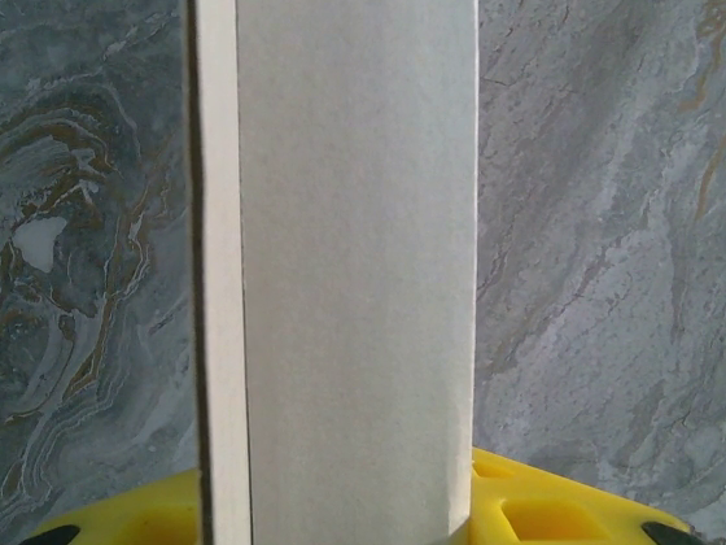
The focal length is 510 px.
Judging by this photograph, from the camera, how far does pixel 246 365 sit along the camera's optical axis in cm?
6.0

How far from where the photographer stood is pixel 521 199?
0.190m

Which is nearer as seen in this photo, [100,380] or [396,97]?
[396,97]

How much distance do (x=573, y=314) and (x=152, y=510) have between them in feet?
0.542

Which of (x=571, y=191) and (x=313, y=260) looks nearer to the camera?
(x=313, y=260)

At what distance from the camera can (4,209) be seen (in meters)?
0.186

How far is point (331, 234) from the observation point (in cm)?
6.1

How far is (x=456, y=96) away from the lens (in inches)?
2.46

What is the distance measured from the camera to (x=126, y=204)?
0.187m

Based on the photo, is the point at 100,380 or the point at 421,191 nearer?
the point at 421,191

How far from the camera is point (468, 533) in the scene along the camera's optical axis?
6.7 centimetres

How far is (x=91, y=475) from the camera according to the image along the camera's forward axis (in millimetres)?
192

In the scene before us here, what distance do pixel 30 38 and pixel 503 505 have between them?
21.7 centimetres

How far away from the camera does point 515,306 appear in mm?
192

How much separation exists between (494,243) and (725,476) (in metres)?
0.128

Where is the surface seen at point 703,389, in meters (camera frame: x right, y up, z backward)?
(0.130, -0.045, -0.195)

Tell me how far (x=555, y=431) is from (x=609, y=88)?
0.129 meters

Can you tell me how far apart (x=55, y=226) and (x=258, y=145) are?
0.540ft

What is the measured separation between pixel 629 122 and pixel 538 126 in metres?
0.033

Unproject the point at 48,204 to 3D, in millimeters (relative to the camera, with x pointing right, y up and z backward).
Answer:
(-118, 26, -186)

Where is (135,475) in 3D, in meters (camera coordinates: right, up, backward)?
(-0.089, -0.079, -0.192)
